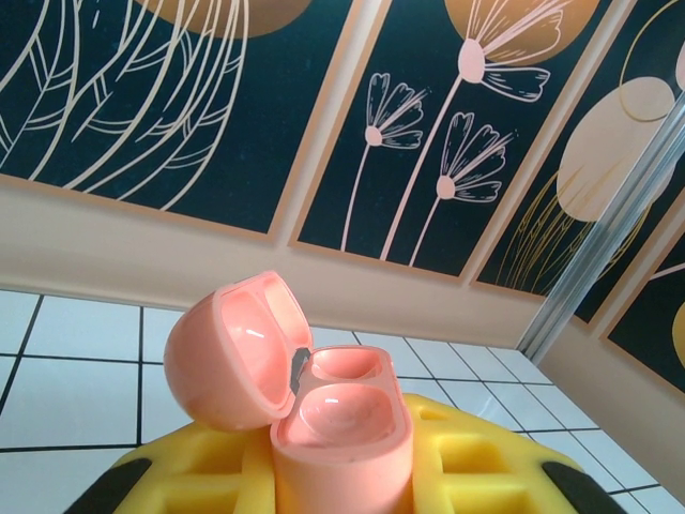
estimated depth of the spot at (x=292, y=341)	9.7 centimetres.
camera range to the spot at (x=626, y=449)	71.0 centimetres.
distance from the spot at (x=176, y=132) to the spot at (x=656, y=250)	79.1 centimetres.
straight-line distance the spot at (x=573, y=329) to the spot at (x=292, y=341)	88.4 centimetres.
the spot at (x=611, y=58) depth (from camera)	62.4 centimetres.
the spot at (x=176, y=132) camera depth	46.0 centimetres.
